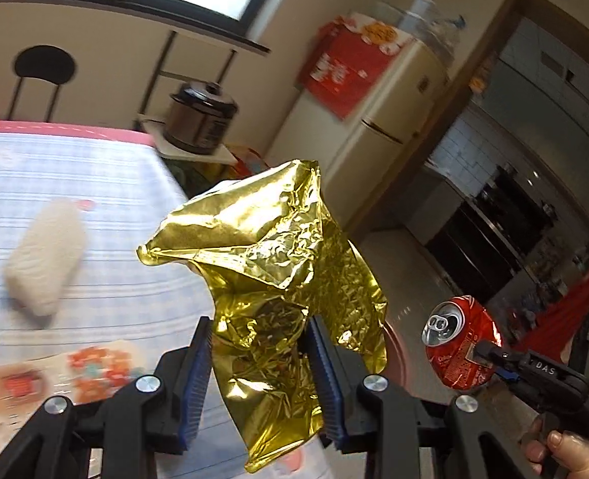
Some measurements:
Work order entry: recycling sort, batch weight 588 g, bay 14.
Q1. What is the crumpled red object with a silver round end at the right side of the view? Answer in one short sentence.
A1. It is a crushed drink can.

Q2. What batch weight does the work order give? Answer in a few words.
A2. 588 g

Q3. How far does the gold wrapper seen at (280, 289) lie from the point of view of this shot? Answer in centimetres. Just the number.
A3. 11.2

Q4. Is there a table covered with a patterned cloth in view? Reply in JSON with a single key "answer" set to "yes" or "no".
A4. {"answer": "yes"}

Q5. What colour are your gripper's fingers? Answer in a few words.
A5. Black.

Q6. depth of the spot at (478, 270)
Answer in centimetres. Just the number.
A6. 277.8

